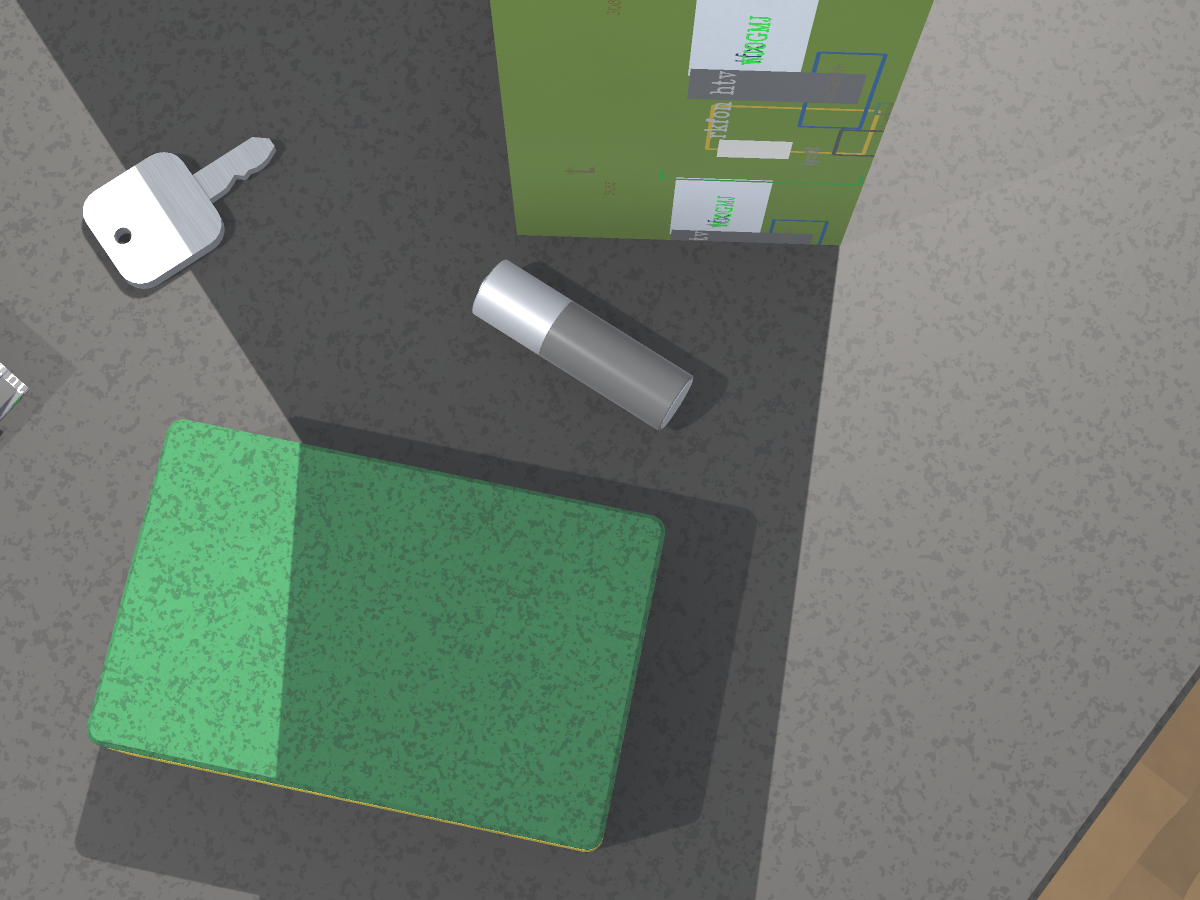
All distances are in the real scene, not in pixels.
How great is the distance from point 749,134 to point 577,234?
69 mm

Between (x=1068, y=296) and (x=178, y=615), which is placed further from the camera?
(x=1068, y=296)

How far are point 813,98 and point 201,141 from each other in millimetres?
157

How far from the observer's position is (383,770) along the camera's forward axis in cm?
36.8

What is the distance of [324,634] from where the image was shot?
374 millimetres

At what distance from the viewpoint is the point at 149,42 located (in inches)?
17.13

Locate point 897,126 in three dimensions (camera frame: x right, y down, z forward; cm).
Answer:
(6.9, -7.5, 43.1)

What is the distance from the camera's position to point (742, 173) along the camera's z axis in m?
0.38

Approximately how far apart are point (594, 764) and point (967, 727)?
0.09 m

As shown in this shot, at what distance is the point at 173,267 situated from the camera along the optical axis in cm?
41.8

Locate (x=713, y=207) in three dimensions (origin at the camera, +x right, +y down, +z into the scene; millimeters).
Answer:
(25, -53, 402)

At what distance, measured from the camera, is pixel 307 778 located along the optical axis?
367 mm

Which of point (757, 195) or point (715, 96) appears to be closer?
point (715, 96)

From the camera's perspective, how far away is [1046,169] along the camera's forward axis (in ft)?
1.41

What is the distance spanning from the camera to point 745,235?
41.9cm

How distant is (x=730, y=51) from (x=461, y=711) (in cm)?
14.0

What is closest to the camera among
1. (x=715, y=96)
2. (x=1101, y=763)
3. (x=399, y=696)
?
(x=715, y=96)
